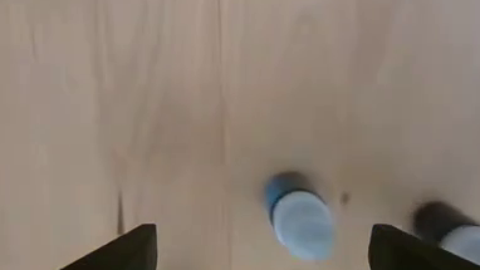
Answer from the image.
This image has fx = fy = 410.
> What's the distance from my viewpoint to the bottle at (298, 220)?
A: 8 cm
B: 13 cm
C: 5 cm
B
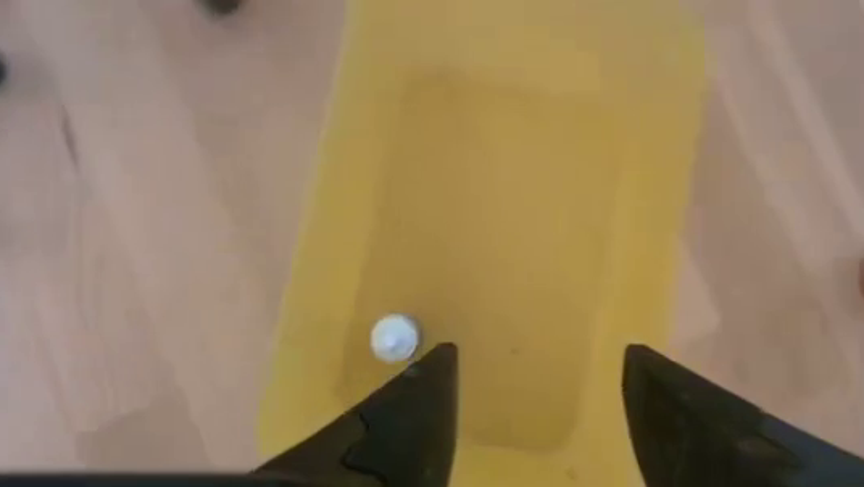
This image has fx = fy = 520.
> What's the distance from my viewpoint to the tray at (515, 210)?
A: 38 cm
B: 24 cm
C: 60 cm
D: 96 cm
B
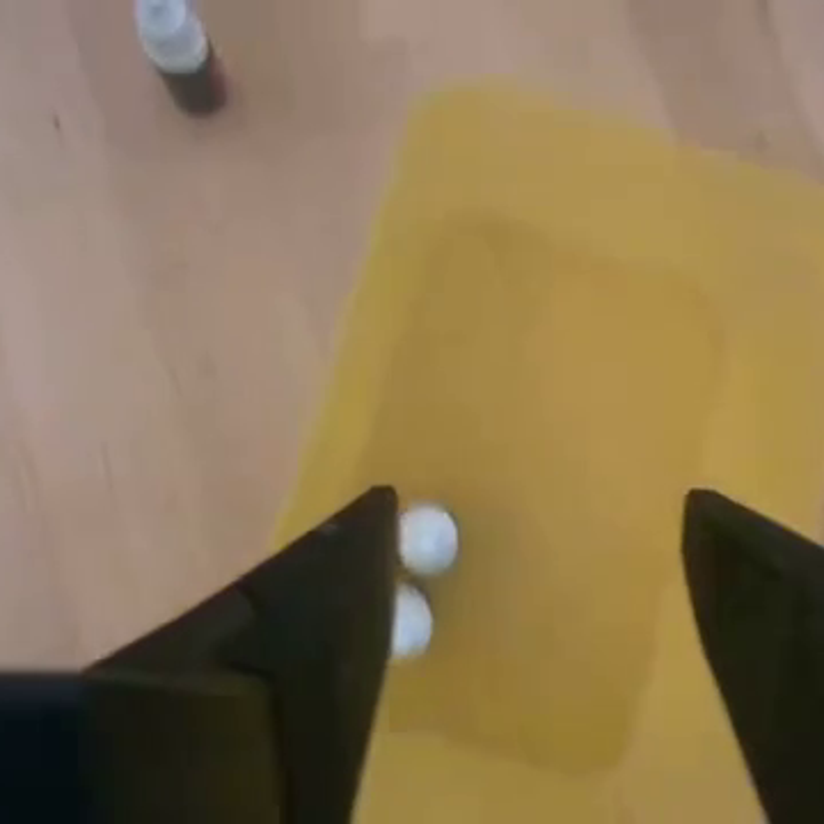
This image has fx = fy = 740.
> What's the distance from my viewpoint to the yellow tray at (664, 300)?
A: 215 cm
B: 105 cm
C: 25 cm
D: 51 cm
C
